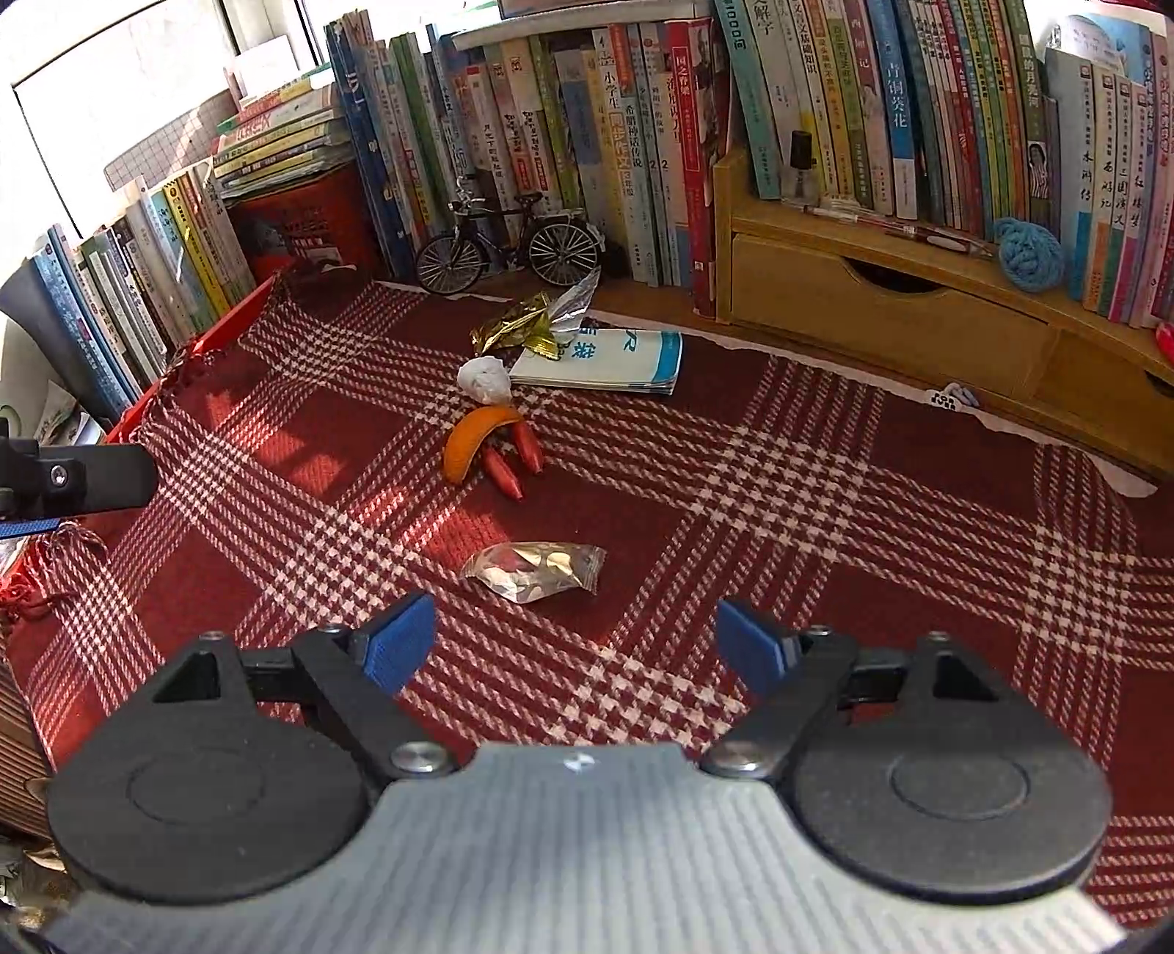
If the items were numbered upward starting from the bottom of the picture, which of the crumpled wrapper located at (533, 570) or the white paper ball gets the smaller number?
the crumpled wrapper
To set a block down between the books and the orange peel in the image, which side of the orange peel should it go on, right or left?
right
